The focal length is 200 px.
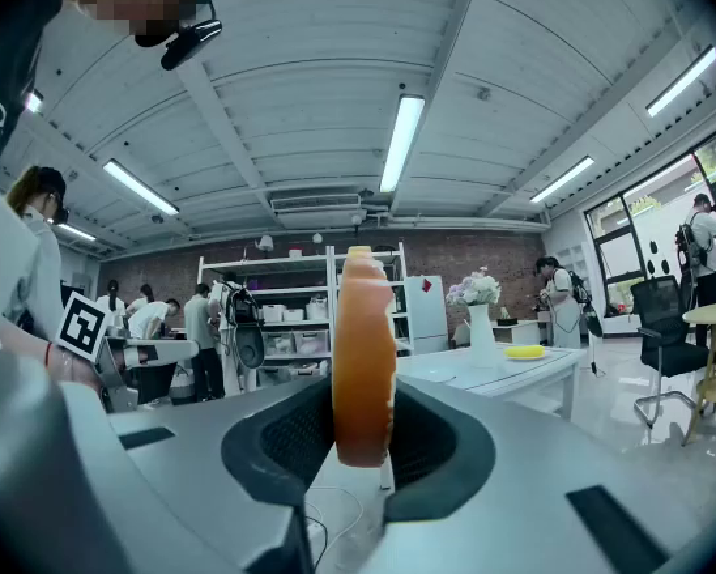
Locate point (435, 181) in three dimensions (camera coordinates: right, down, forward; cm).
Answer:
(117.2, -159.0, 261.9)

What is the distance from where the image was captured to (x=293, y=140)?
1793mm

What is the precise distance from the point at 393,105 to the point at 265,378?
337.5 cm

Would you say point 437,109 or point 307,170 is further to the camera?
point 307,170

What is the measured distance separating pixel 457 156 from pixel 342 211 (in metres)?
1.76

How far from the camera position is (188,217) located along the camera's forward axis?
2855 millimetres

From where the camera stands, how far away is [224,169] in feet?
6.58

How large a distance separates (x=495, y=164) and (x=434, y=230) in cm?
157.0

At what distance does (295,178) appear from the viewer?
242.2 cm

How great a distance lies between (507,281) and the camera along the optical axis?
11.157ft

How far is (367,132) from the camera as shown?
5.816ft

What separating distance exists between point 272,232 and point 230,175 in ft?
3.75

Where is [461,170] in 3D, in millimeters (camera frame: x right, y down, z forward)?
(1495, -1664, 2368)

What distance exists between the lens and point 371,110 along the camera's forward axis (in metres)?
1.50

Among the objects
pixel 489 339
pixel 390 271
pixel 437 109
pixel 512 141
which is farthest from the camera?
pixel 390 271

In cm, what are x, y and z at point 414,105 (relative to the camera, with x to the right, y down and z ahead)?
(42.6, -136.8, 112.0)

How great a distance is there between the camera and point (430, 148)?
1.99 meters

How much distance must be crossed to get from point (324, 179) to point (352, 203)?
506mm

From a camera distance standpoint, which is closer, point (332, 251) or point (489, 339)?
point (489, 339)

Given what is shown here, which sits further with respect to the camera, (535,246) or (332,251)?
(535,246)

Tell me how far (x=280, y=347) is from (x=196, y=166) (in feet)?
8.40

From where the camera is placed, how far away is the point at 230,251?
126.33 inches

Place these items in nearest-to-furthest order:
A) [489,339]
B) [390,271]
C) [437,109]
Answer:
[489,339] < [437,109] < [390,271]
